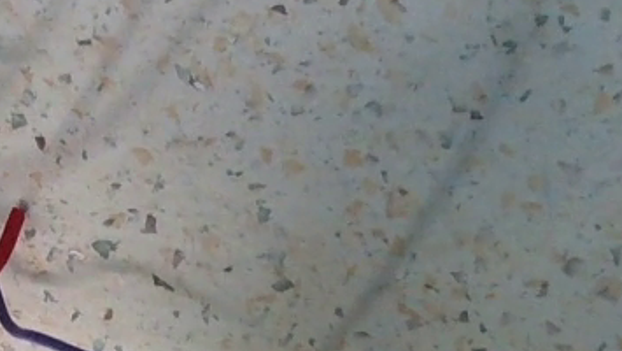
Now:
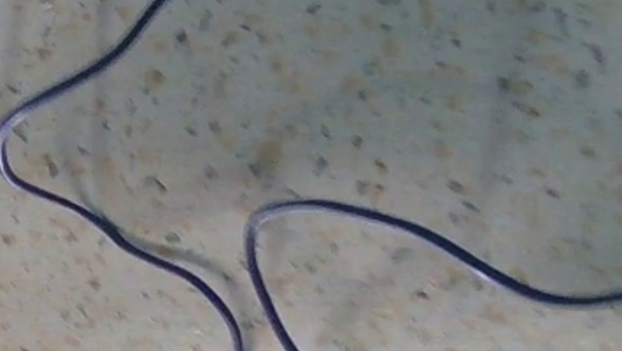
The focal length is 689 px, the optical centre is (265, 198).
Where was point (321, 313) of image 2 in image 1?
[167, 29]
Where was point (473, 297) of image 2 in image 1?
[337, 15]
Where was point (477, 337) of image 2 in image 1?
[335, 68]
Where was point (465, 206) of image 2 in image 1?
out of view
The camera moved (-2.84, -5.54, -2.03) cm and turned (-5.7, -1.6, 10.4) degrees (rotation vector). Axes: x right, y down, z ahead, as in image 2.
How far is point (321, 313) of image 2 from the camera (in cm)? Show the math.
Match in image 1: (167, 29)
Lens distortion: small
Corrected for the turn = (167, 29) rotated by (5.7, 1.6, -10.4) degrees = (148, -25)
Parallax in y = -25 - 313 = -338 px
Pixels from centre = -25 - 198 = -223 px
Depth = (focal length * move down - pixels from centre * move ahead) / parallax = (689 * (-5.54) - (-223) * (-2.03)) / (-338) = (-3817.06 - 452.69) / (-338) = -4269.75 / (-338) = 12.6 cm
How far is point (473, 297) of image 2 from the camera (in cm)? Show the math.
Match in image 1: (337, 15)
Lens distortion: small
Corrected for the turn = (337, 15) rotated by (5.7, 1.6, -10.4) degrees = (317, -73)
Parallax in y = -73 - 297 = -370 px
Pixels from centre = -73 - 198 = -271 px
Depth = (focal length * move down - pixels from centre * move ahead) / parallax = (689 * (-5.54) - (-271) * (-2.03)) / (-370) = (-3817.06 - 550.13) / (-370) = -4367.19 / (-370) = 11.8 cm
